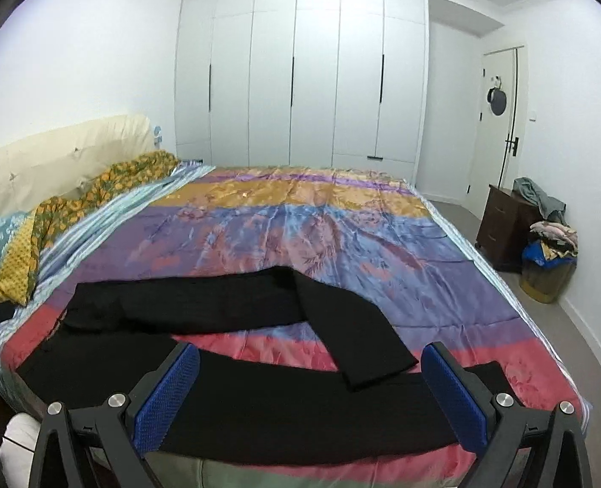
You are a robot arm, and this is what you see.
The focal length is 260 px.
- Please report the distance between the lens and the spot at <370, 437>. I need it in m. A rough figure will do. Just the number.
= 0.26
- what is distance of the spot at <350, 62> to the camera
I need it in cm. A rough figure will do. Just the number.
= 184
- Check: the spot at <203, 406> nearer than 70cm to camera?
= Yes
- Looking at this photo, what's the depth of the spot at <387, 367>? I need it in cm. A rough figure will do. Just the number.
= 36
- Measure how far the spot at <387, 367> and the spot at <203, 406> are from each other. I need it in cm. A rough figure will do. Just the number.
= 29
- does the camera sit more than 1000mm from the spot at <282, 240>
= No
